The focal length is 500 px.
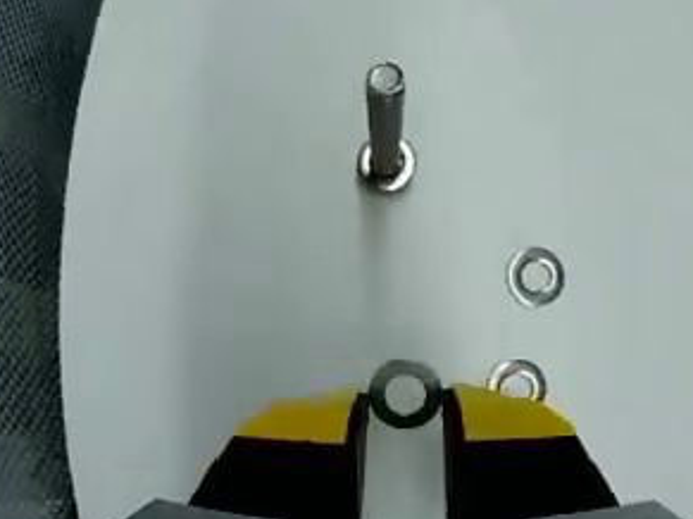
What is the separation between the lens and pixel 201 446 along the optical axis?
0.16 m

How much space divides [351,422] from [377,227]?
9.2 centimetres

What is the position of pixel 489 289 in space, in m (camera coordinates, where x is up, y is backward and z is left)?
(-0.011, -0.166, -0.048)

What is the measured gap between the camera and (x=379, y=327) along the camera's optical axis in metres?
0.17

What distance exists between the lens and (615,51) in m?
0.18

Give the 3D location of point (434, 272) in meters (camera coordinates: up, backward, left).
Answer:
(-0.005, -0.168, -0.029)

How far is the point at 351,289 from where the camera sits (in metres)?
0.17

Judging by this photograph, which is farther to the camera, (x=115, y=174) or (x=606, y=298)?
(x=115, y=174)

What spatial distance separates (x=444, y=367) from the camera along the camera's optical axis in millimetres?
162

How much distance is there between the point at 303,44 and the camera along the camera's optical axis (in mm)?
187

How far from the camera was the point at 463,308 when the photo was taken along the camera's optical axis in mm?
165

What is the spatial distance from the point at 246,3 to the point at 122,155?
0.08m

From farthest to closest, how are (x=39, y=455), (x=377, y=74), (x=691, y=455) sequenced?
(x=39, y=455) → (x=691, y=455) → (x=377, y=74)

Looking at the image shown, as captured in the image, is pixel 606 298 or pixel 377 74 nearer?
pixel 377 74

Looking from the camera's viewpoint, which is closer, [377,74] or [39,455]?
[377,74]

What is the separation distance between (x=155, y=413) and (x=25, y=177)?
0.12m

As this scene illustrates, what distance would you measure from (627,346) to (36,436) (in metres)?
0.23

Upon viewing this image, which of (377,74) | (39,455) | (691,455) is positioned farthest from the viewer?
(39,455)

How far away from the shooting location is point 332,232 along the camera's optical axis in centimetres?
17.3

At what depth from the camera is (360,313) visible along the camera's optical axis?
16.8cm

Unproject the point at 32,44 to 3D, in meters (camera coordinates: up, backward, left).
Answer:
(0.100, -0.202, 0.163)

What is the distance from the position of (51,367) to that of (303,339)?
11.4 centimetres

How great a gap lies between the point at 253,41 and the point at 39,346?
0.16 m
